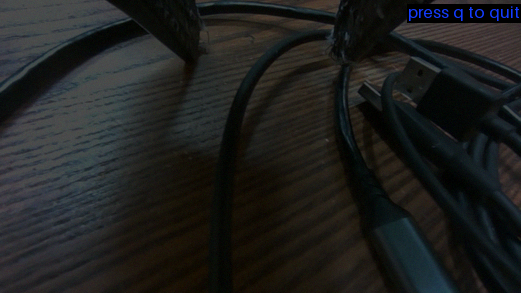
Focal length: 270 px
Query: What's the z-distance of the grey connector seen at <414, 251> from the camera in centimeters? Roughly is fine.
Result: 6
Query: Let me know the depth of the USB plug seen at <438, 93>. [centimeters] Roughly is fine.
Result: 9
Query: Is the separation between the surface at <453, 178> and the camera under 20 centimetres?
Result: yep
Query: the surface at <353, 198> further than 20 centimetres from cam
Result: nope
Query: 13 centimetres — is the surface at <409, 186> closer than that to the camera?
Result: yep
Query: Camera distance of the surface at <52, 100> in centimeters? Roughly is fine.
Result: 7
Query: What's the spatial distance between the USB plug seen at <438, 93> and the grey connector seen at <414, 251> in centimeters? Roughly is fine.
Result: 6
